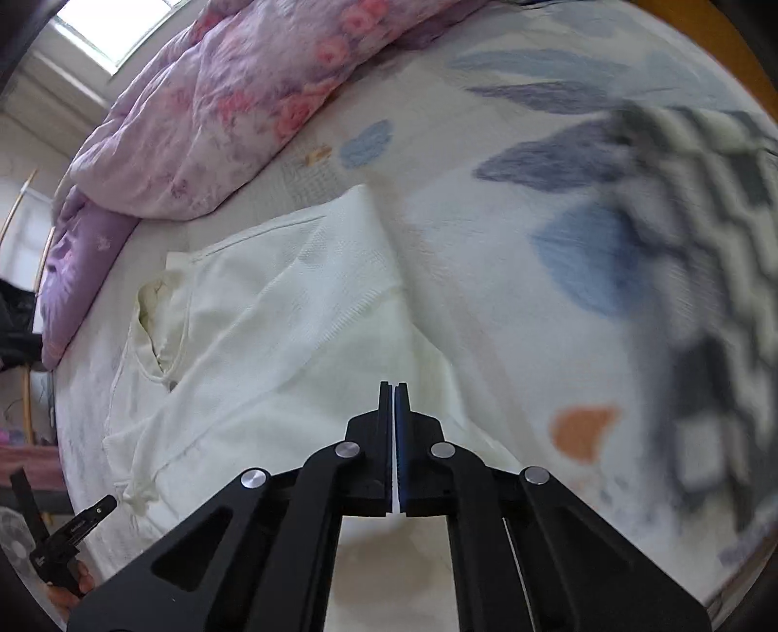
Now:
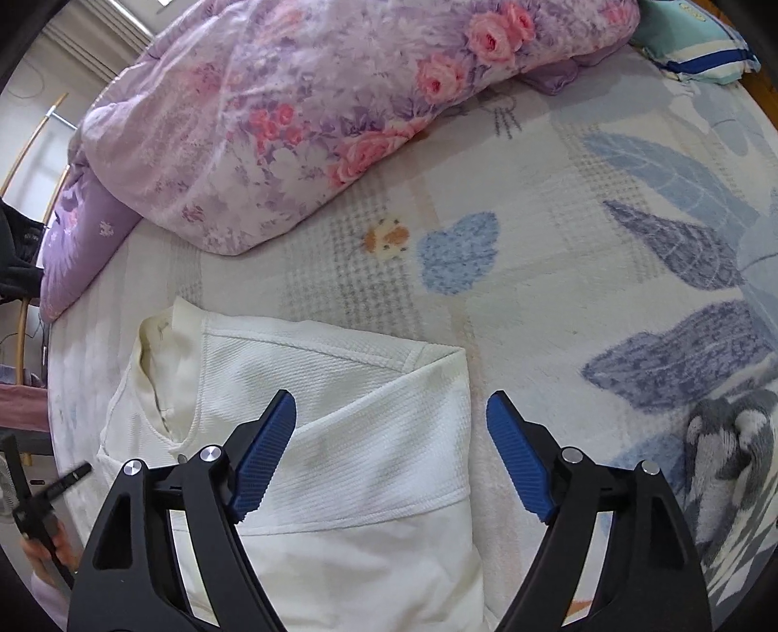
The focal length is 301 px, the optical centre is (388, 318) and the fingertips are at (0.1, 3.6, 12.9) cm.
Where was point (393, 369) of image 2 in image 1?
[330, 213]
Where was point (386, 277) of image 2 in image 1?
[319, 174]
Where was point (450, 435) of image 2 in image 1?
[381, 237]
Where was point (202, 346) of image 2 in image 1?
[190, 271]
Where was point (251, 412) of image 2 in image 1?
[230, 296]
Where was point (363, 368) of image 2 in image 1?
[309, 223]
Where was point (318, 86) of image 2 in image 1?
[257, 74]
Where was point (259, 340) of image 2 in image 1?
[233, 243]
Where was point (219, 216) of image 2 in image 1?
[200, 181]
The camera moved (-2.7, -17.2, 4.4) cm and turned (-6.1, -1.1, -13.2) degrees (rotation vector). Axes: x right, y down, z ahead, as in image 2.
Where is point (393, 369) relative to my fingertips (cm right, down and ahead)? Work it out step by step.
Match in image 1: (330, 213)
Lens distortion: small
With the camera's turn undone = (330, 213) rotated by (6.1, 1.1, 13.2) degrees = (364, 166)
Shift in y = 166 − 369 = -203 px
Pixels from centre = 166 − 318 = -152 px
Depth = (focal length × move down − pixels from centre × move ahead) / shift = (301 × (-17.2) − (-152) × 4.4) / (-203) = (-5177.2 − (-668.8)) / (-203) = -4508.4 / (-203) = 22.2 cm
Right of the camera = (x − centre x) × depth / focal length = (393 − 388) × 22.2 / 301 = 0.4 cm
Down from the camera = (y − centre y) × depth / focal length = (369 − 318) × 22.2 / 301 = 3.8 cm
From the fingertips = (right, down, depth) − fingertips = (0.4, 3.8, 22.2) − (0.1, 3.6, 12.9) = (0.3, 0.2, 9.3) cm
If I closed now, would that point be between the fingertips? no
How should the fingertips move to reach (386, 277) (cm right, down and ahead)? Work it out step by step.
Match in image 1: (319, 174)
Lens distortion: too large to triangulate
Estimated depth ≈ 24.2 cm
Right of the camera = (x − centre x) × depth / focal length = (386 − 388) × 24.2 / 301 = -0.2 cm
Down from the camera = (y − centre y) × depth / focal length = (277 − 318) × 24.2 / 301 = -3.3 cm
From the fingertips = (right, down, depth) − fingertips = (-0.2, -3.3, 24.2) − (0.1, 3.6, 12.9) = (-0.3, -6.9, 11.3) cm
If I closed now, would that point be between the fingertips? no
